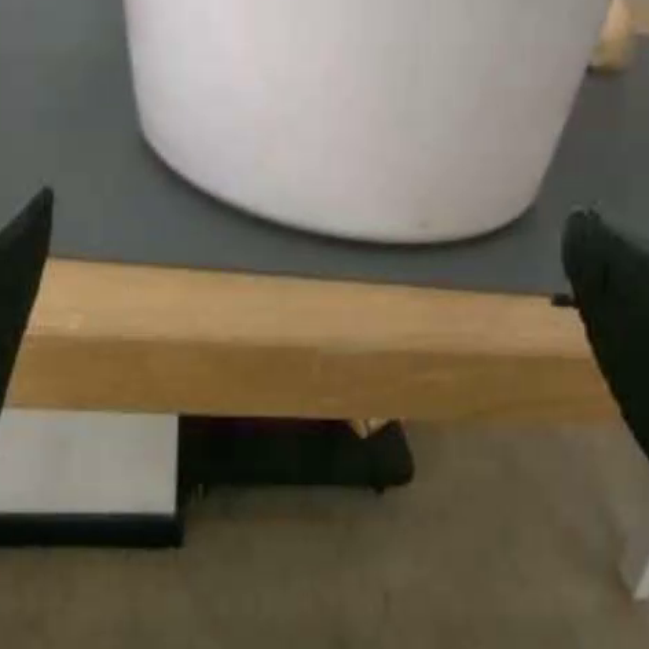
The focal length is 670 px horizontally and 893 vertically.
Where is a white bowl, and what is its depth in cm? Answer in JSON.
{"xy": [362, 35], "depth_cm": 21.5}
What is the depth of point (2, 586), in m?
1.067
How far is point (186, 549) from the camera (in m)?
1.149
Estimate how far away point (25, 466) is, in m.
1.109
